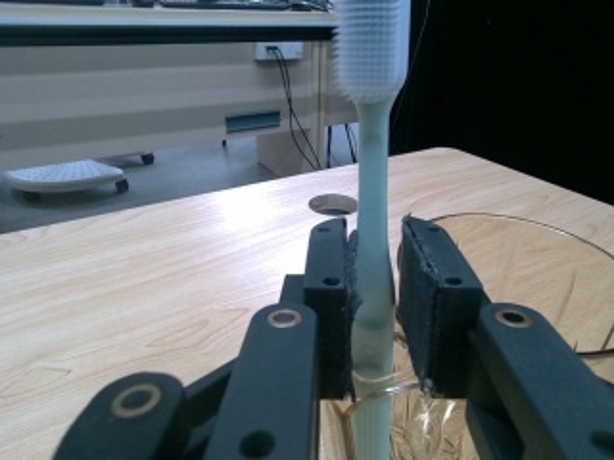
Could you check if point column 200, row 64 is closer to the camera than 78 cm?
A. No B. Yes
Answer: A
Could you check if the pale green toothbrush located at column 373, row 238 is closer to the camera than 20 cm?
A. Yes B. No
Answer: A
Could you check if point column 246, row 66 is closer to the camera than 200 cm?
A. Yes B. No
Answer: A
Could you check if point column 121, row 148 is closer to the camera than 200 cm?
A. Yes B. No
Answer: A
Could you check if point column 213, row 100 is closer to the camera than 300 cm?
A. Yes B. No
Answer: A
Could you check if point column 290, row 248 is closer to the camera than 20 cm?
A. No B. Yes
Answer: A
